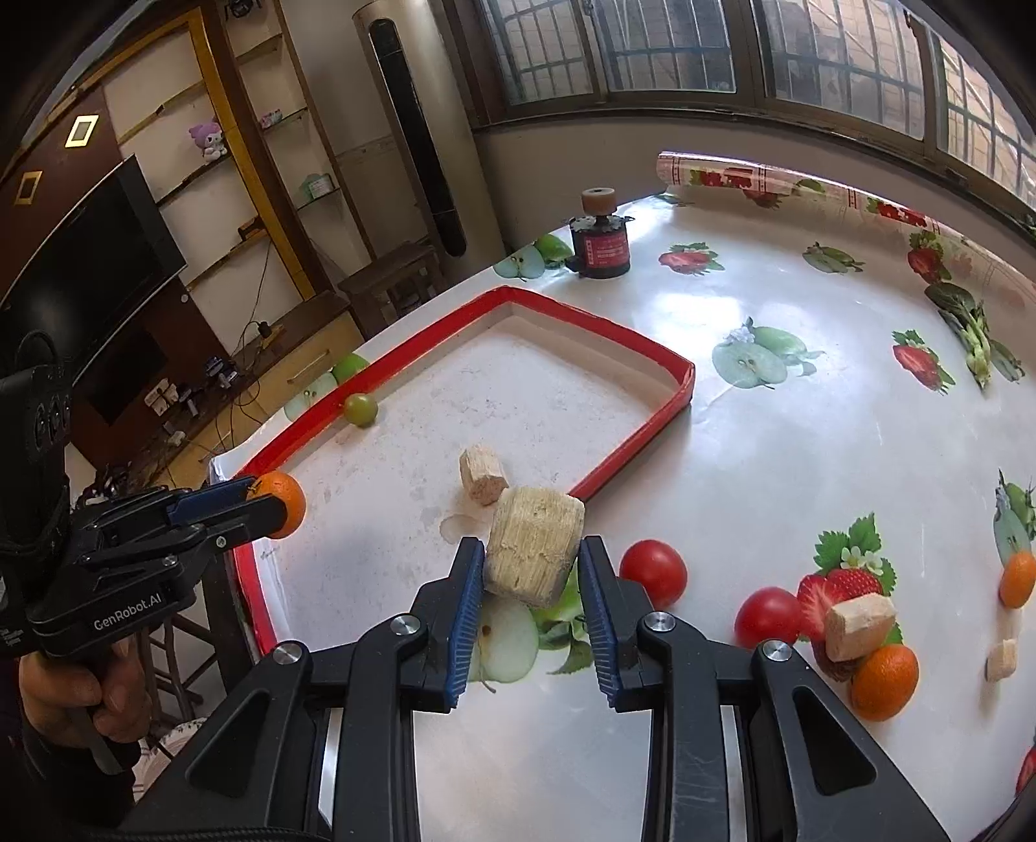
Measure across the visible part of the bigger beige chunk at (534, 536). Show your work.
Real size: about 3.5 cm
Edges: (517, 600), (548, 487)
Size in pixels = sqrt((548 - 517)^2 + (600 - 487)^2) = 117 px
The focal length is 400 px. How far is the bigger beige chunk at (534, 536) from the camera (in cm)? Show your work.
Depth = focal length * real size / size in pixels = 400 * 3.5 / 117 = 12.0 cm
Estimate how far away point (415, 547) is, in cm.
22.0
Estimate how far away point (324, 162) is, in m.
1.37
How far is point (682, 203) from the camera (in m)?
0.48
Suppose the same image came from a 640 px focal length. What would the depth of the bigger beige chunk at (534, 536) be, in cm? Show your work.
Depth = focal length * real size / size in pixels = 640 * 3.5 / 117 = 19.1 cm
